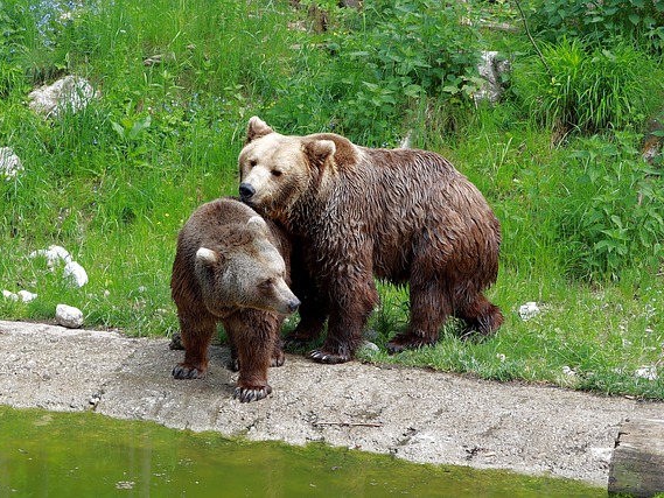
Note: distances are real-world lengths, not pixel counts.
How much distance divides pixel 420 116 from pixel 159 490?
941 cm

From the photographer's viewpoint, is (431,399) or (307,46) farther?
(307,46)

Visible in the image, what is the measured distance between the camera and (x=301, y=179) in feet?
44.7

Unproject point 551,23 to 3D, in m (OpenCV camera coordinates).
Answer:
(2.09, -2.15, 20.58)

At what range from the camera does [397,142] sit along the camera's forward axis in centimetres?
1913

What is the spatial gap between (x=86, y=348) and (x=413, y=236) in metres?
2.27

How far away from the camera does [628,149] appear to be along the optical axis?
17505 mm

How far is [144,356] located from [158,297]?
1.74 meters

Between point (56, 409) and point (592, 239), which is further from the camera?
point (592, 239)

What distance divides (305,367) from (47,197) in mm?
5612

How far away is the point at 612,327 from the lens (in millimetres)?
14886

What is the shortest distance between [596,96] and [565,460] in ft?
27.9

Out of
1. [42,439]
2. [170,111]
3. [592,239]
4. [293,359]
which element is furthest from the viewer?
[170,111]

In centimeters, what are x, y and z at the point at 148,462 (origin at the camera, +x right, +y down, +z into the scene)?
(-93, 109, 1100)

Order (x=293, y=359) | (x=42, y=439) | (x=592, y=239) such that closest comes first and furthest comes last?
(x=42, y=439), (x=293, y=359), (x=592, y=239)

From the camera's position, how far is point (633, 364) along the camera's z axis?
1353 centimetres

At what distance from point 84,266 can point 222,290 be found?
190 inches

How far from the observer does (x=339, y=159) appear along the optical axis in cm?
1412

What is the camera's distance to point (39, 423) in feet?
38.9

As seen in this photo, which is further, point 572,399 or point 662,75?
point 662,75

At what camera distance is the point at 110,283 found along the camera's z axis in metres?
15.9

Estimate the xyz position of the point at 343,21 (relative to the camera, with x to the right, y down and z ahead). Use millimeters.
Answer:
(120, -2334, 22141)

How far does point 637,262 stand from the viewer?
16723mm
